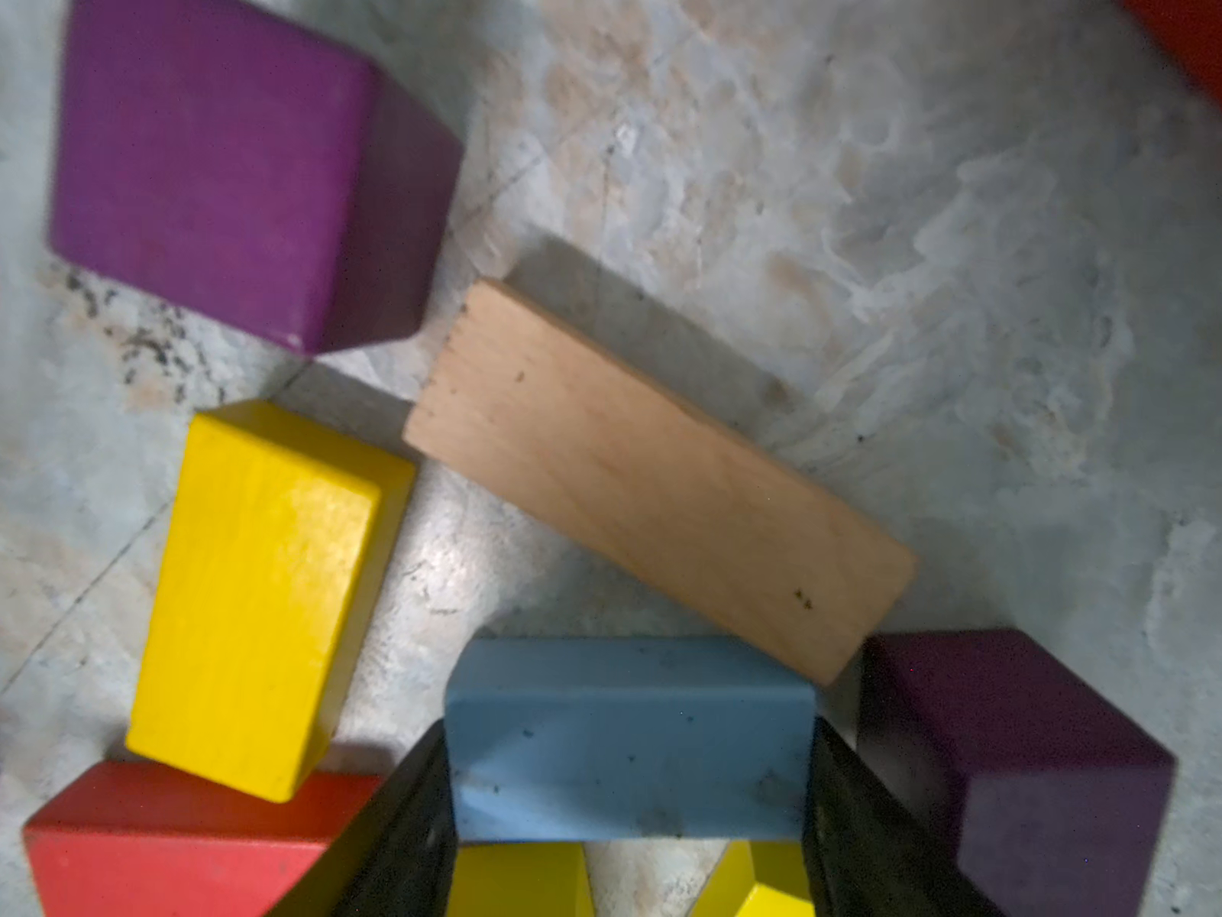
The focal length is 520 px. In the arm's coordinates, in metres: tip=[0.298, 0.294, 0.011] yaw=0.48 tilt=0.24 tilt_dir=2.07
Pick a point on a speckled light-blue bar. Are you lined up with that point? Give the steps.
Speckled light-blue bar: at (627, 707)
Spot straight below the gripper: (620, 746)
Gap right in the image ≈ 0.001 m
Gap up in the image ≈ 0.015 m
Image right, in the arm's axes = (cos(yaw), sin(yaw)) = (cos(0.48), sin(0.48)) = (0.887, 0.462)
Image up, in the arm's axes = (-sin(yaw), cos(yaw)) = (-0.462, 0.887)
Move = gap right · image right + gap up · image up = 0.001 · (0.887, 0.462) + 0.015 · (-0.462, 0.887) = (-0.006, 0.014) m
New position = tip + move = (0.298, 0.294) + (-0.006, 0.014) = (0.292, 0.308) m
Distance to move = √((-0.006)² + 0.014²) = 0.015 m
Lined up (within 0.02 m)? 0.015 < 0.02, so yes
